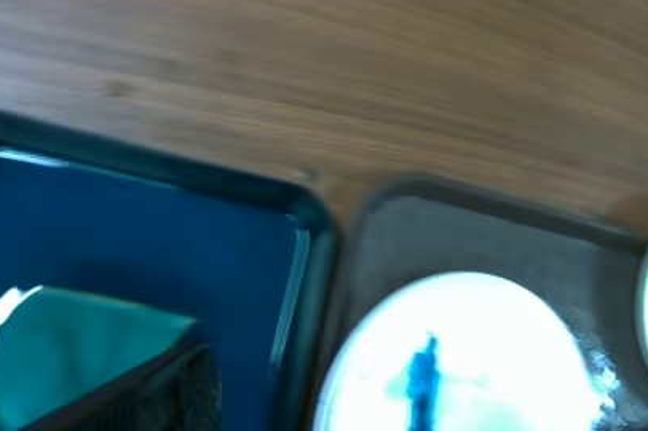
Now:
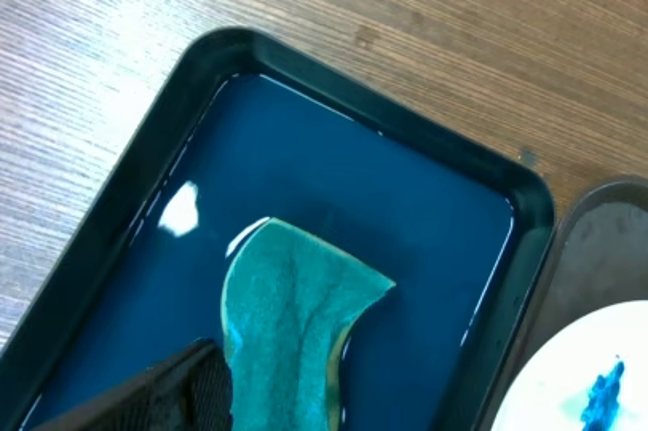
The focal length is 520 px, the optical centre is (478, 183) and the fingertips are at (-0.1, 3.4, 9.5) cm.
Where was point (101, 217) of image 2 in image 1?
out of view
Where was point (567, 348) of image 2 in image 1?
[378, 336]
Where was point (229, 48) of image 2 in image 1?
out of view
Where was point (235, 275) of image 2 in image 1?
[1, 356]
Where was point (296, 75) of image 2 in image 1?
[33, 143]
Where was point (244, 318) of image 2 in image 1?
[20, 396]
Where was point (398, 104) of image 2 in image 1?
[156, 152]
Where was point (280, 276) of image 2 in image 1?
[55, 345]
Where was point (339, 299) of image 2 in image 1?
[129, 349]
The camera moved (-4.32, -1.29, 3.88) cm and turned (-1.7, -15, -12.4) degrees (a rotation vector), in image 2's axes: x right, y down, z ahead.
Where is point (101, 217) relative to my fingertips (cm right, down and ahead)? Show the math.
Same point in image 1: out of view, so can't triangulate
Estimated depth ≈ 21.2 cm
Right of the camera ≈ -15.6 cm
Down from the camera ≈ 1.4 cm
Offset = (right, down, depth) − fingertips = (-15.6, 1.4, 21.2) − (-0.1, 3.4, 9.5) = (-15.5, -2.0, 11.7) cm
Is that point where the fingertips would close? no
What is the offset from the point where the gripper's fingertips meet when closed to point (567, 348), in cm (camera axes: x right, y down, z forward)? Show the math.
Same point in image 1: (378, 336)
Lens distortion: small
Corrected for the turn = (378, 336) rotated by (1.7, 15, 12.4) degrees = (487, 306)
Shift in x = 487 − 567 = -80 px
Pixels from centre = 487 − 478 = 9 px
Depth = (focal length × move right − pixels from centre × move ahead) ÷ shift = (520 × (-4.32) − 9 × 3.88) ÷ (-80) = (-2246.4 − 34.92) ÷ (-80) = -2281.32 ÷ (-80) = 28.5 cm
Right of the camera = (x − centre x) × depth ÷ focal length = (567 − 478) × 28.5 ÷ 520 = 4.9 cm
Down from the camera = (y − centre y) × depth ÷ focal length = (348 − 183) × 28.5 ÷ 520 = 9.0 cm
Offset = (right, down, depth) − fingertips = (4.9, 9.0, 28.5) − (-0.1, 3.4, 9.5) = (5.0, 5.6, 19.0) cm
Is that point where the fingertips would close? no
